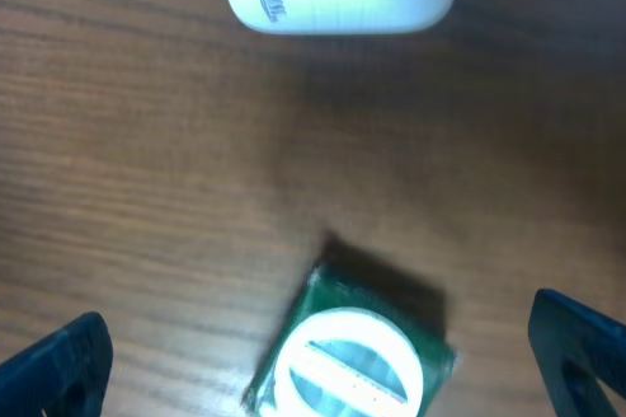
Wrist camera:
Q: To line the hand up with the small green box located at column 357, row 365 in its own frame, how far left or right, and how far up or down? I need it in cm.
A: The gripper should go 1.9 cm right and 5.5 cm down.
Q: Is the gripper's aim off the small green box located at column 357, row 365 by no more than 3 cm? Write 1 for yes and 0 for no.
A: 0
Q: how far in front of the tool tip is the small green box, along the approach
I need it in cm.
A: 4.2 cm in the pointing direction.
